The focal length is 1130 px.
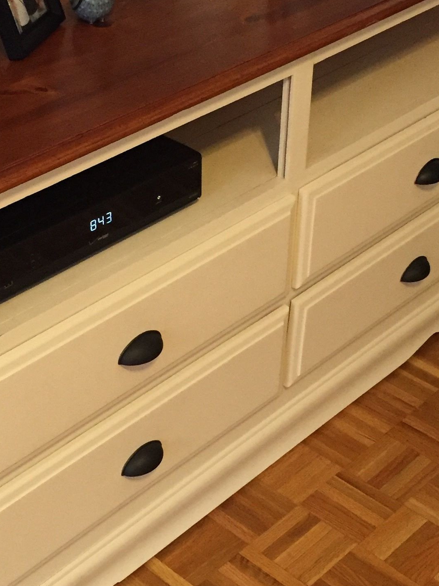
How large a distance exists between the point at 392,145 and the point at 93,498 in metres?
0.68

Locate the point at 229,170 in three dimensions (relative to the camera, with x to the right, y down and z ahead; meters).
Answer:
(0.01, -0.17, 1.55)

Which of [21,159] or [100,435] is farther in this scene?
[100,435]

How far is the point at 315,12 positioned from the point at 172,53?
0.23 m

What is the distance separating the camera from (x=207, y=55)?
136cm

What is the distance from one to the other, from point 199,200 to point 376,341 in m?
0.56

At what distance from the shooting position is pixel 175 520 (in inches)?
65.3

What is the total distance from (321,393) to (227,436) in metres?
0.22

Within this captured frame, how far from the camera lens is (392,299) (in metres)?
1.89

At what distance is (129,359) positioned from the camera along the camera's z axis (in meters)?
1.37

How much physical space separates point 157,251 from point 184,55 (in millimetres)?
239

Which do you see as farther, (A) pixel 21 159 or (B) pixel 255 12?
(B) pixel 255 12

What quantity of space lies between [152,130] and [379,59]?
27.6 inches

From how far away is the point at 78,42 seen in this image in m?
1.40

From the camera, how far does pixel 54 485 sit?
1.38 meters

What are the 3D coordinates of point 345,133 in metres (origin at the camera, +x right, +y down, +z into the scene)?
(0.18, -0.23, 1.64)

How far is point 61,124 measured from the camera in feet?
3.96

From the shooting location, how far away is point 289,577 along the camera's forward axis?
1619 mm

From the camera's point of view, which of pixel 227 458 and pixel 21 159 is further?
pixel 227 458

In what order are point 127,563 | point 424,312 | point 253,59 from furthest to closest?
point 424,312 > point 127,563 > point 253,59

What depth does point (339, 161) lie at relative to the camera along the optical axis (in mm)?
1613

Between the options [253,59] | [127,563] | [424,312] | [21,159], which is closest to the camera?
[21,159]

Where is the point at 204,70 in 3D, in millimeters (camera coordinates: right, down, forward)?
(-18, -261, 1325)
